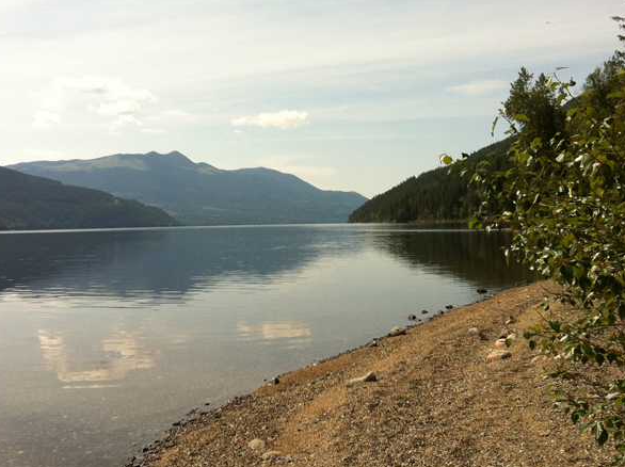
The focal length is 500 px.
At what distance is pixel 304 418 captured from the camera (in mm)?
16798

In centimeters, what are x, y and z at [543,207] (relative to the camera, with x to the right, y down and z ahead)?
(310, -36, 680)

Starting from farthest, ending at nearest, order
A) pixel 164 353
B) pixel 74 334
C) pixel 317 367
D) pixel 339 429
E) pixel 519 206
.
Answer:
1. pixel 74 334
2. pixel 164 353
3. pixel 317 367
4. pixel 339 429
5. pixel 519 206

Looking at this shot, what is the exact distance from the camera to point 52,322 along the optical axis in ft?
122

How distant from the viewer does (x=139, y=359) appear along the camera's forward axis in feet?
86.1

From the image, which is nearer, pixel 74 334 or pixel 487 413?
pixel 487 413

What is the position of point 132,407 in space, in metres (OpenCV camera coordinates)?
(-7.08, 6.84, 19.62)

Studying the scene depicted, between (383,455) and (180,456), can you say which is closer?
(383,455)

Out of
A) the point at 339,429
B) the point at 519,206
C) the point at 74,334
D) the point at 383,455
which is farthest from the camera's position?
the point at 74,334

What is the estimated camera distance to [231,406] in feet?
62.7

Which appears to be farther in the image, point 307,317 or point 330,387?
point 307,317

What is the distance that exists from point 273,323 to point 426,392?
64.9ft

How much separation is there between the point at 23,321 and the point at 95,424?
2457 centimetres

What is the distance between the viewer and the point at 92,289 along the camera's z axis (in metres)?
55.0

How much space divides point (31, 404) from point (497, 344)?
61.8 ft

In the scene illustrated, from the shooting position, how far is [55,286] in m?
58.2

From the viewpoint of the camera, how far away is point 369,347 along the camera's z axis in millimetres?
26664

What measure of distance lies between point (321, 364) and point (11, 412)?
1306cm

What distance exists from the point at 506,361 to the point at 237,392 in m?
10.7

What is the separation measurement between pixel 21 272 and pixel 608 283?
83438mm

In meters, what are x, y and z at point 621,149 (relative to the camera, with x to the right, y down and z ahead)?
(3.74, -1.02, 6.12)

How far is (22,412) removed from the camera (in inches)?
764

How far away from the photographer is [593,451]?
10.2 metres
